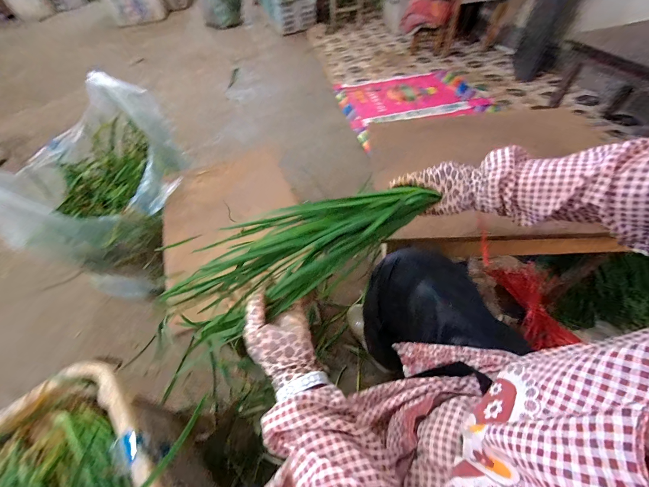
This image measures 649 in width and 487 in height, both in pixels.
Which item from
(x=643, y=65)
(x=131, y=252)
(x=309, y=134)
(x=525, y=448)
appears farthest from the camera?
(x=309, y=134)

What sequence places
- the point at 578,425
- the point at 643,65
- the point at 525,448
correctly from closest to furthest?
the point at 578,425
the point at 525,448
the point at 643,65

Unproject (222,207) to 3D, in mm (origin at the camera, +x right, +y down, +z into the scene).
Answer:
(-291, -102, 777)

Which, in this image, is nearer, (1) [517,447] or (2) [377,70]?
(1) [517,447]

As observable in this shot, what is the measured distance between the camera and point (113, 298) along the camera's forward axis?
997 millimetres

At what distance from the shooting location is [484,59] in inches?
74.26

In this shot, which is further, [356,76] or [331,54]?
[331,54]

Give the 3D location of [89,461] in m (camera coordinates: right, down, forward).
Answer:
(-0.385, 0.357, 0.447)

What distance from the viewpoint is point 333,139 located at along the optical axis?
1523 mm

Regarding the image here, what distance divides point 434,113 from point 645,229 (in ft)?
5.000

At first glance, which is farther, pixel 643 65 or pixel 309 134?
pixel 309 134

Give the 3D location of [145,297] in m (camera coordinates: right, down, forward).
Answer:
(-0.626, 0.189, 0.955)

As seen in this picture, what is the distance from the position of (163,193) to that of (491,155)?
79.9 cm

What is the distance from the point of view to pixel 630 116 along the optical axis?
132.8 centimetres

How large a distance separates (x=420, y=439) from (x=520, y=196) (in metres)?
0.333

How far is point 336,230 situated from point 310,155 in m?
1.203

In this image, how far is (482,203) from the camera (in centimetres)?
38.9

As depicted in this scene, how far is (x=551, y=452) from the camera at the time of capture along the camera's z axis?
0.171 meters

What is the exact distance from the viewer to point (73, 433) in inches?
18.46

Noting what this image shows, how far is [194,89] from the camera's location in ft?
6.534

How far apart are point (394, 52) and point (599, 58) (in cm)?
140.2

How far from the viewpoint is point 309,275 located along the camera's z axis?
391 millimetres

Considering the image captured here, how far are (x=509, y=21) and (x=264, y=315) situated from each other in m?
2.652
